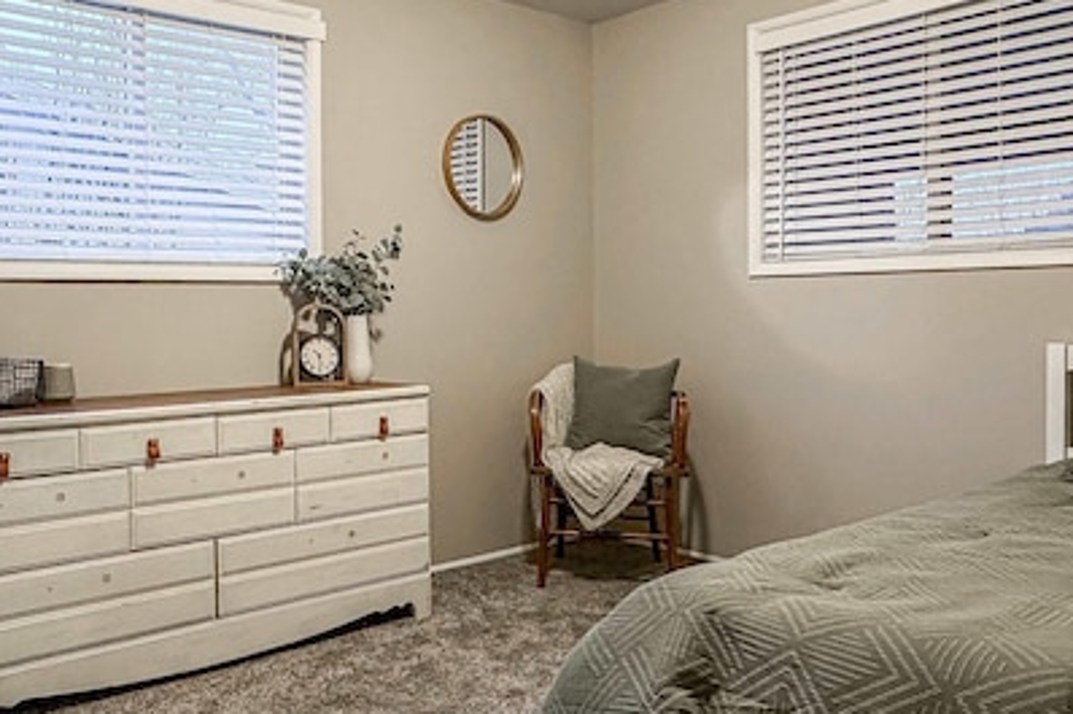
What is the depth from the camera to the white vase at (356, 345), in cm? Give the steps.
Edge pixels: (358, 314), (358, 384)
Physical size across the view ~ 27.0 cm
Size in pixels = 384 - 314 = 70 px
Focal length ~ 960 px
Depth = focal length * physical size / size in pixels = 960 * 27.0 / 70 = 370.3 cm
